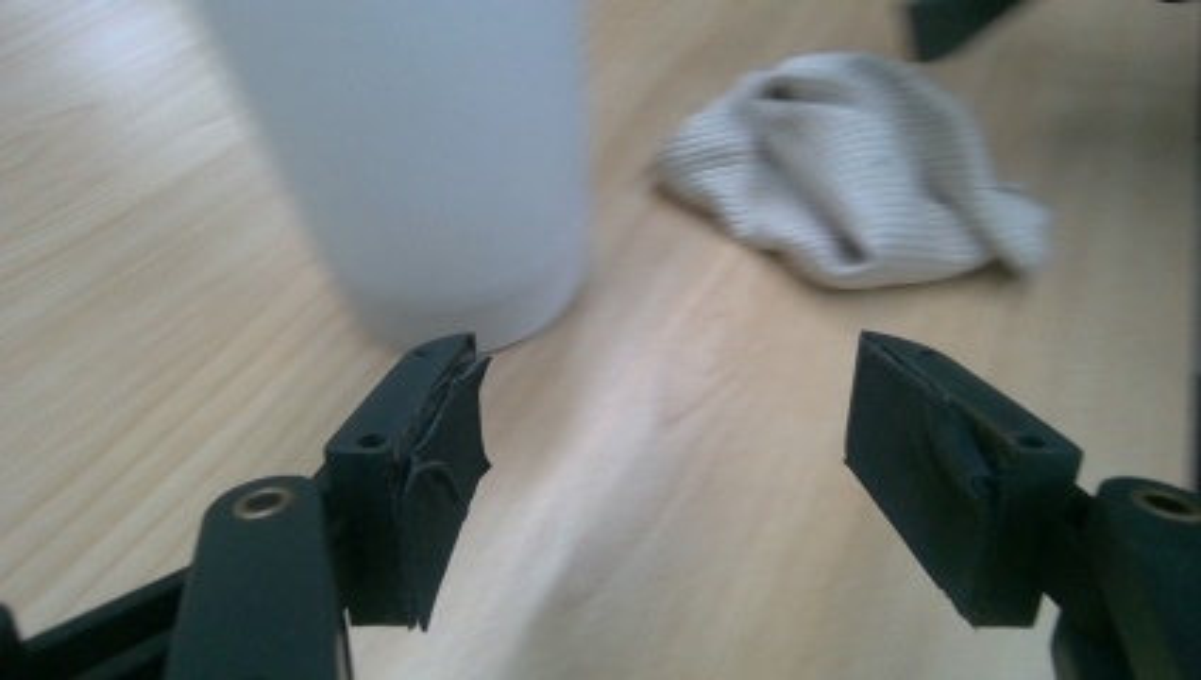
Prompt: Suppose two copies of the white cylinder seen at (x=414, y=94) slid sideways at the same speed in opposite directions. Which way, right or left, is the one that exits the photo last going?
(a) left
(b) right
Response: (b) right

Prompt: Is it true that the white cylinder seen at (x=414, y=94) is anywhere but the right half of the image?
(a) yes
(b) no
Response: (a) yes

